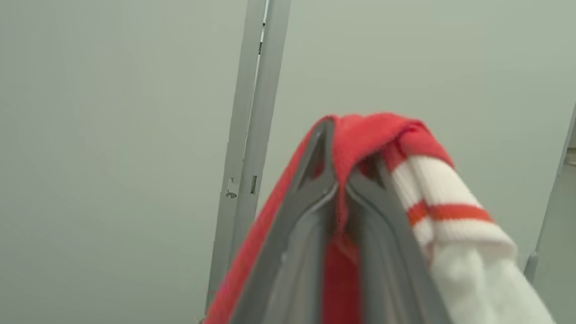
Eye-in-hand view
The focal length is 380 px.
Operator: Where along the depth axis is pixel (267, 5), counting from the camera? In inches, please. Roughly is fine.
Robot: Pixel (267, 5) sits about 21 in away.
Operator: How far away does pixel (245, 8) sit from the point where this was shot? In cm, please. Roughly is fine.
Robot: About 53 cm.
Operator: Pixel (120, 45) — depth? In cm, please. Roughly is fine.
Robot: It's roughly 49 cm from the lens.
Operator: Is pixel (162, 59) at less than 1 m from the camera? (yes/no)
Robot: yes
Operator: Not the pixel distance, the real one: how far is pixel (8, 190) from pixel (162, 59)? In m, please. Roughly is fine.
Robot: Roughly 0.25 m in a straight line.
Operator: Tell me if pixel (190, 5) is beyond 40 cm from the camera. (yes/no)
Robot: yes
